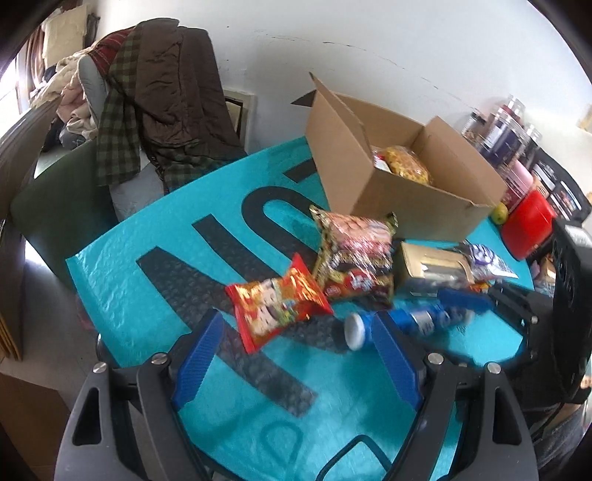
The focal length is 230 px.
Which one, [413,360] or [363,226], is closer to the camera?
[413,360]

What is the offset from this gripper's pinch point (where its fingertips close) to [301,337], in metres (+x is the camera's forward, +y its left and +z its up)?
(0.033, -0.005, -0.032)

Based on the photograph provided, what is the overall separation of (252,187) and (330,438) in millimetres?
251

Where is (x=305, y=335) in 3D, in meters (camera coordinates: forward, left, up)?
(0.165, -0.008, -0.065)

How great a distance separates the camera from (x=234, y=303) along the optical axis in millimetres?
163

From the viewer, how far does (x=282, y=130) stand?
2.531 ft

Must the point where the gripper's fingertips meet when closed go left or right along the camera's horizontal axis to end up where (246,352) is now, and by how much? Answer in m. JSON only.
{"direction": "left", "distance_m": 0.034}

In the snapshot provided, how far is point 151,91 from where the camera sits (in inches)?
15.52

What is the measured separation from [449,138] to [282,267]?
0.374 metres

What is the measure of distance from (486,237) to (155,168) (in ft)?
2.852

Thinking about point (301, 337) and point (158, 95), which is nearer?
point (301, 337)

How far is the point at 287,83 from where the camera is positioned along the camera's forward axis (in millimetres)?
623

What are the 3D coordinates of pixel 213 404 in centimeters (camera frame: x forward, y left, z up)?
(11.6, 5.3, -10.0)

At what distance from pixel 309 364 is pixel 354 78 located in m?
0.711

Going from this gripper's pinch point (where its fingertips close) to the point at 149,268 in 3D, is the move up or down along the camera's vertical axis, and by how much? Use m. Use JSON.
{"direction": "up", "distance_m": 0.020}

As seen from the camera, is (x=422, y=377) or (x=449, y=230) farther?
(x=449, y=230)

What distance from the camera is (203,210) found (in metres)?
0.204

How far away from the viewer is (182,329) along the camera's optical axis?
13.8 cm

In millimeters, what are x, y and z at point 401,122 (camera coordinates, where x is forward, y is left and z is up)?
(349, -202, 244)

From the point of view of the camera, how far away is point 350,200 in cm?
20.8

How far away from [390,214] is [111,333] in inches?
10.23

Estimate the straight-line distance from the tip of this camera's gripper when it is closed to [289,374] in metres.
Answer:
0.055

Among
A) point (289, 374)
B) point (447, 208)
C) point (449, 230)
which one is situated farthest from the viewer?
point (449, 230)

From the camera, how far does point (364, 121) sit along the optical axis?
34.9 cm

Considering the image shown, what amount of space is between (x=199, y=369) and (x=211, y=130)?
31.09 inches

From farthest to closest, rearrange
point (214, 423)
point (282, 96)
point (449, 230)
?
point (282, 96)
point (449, 230)
point (214, 423)

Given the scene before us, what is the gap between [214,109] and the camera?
2.103 ft
